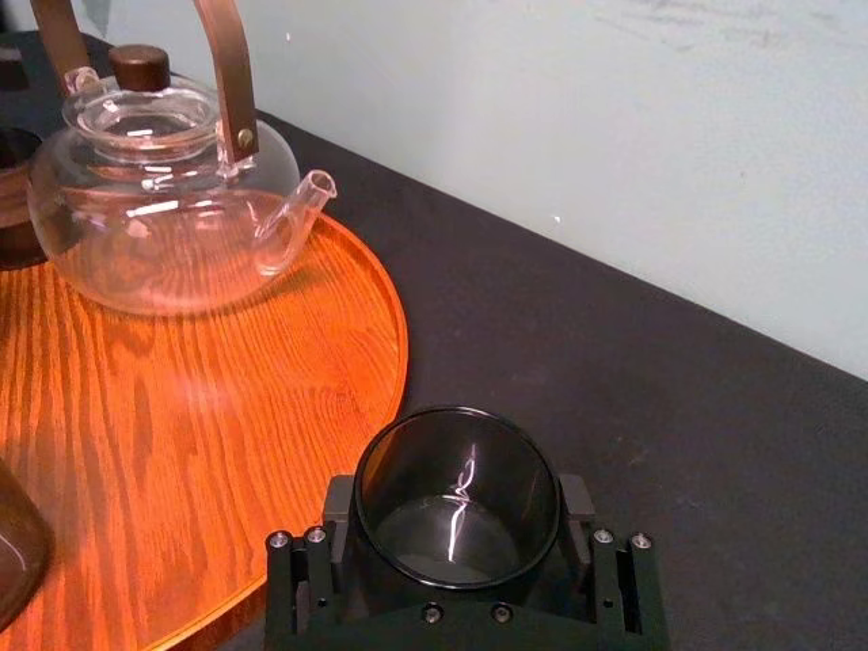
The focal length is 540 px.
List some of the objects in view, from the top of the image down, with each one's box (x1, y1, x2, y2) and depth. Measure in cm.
- clear glass teapot: [28, 0, 336, 315]; 25.7 cm
- round wooden tray: [0, 217, 408, 651]; 22.9 cm

